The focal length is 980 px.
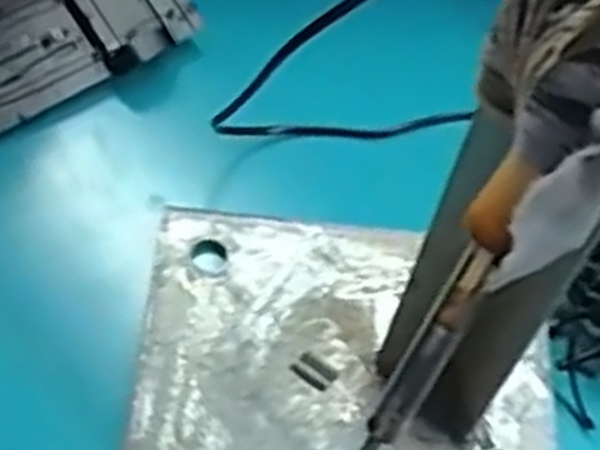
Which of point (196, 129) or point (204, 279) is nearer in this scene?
point (204, 279)

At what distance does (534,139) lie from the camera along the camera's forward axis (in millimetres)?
281

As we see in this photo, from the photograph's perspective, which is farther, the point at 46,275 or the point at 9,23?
the point at 9,23

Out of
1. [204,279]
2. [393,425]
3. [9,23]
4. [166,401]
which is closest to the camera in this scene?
[393,425]

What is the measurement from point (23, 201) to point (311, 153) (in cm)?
16.6

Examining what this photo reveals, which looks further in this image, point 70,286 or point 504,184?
point 70,286

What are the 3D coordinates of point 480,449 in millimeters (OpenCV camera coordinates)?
(82, 102, 450)

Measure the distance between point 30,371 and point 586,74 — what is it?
30.7cm

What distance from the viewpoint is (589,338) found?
0.487 m

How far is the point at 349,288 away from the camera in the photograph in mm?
497

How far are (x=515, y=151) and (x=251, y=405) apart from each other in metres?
0.212

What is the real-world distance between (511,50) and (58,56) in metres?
0.326

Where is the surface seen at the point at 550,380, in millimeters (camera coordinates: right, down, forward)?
(119, 74, 472)

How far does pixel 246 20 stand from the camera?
2.045ft

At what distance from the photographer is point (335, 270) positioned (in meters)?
0.500

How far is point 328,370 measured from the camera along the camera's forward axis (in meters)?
0.468

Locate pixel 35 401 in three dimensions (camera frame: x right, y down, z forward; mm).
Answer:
(-125, 84, 456)

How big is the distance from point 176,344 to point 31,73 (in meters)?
0.184

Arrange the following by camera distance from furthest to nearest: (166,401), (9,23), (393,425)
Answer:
(9,23) > (166,401) > (393,425)

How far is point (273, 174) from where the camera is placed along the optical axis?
571mm

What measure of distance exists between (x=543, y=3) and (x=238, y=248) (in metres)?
0.252

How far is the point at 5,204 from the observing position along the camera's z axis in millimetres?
516

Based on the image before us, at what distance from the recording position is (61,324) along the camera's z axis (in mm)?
481
